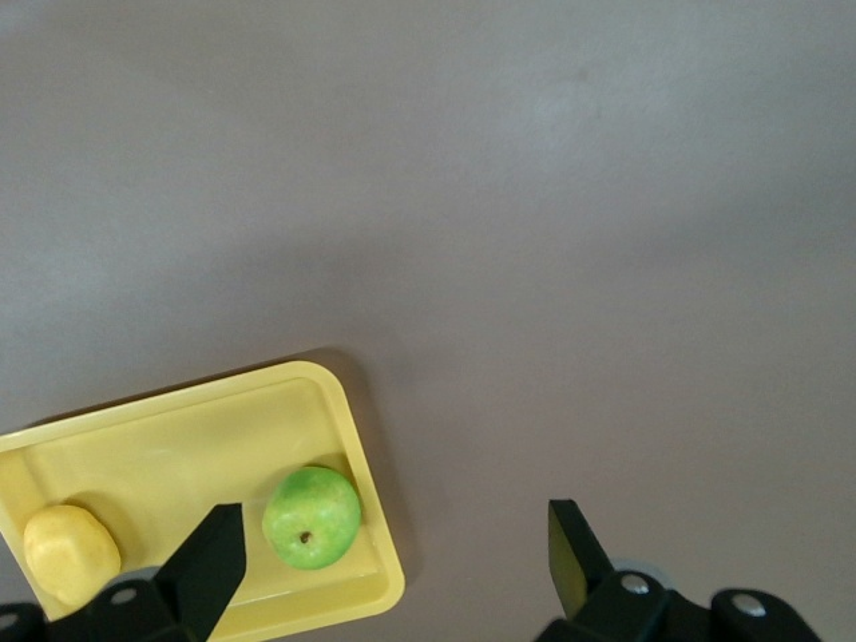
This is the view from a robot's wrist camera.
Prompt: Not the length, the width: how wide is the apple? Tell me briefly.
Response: 79 millimeters, roughly.

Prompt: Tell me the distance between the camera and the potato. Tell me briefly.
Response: Close to 442 millimeters.

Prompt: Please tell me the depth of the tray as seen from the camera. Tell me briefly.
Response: Somewhere near 467 millimeters.

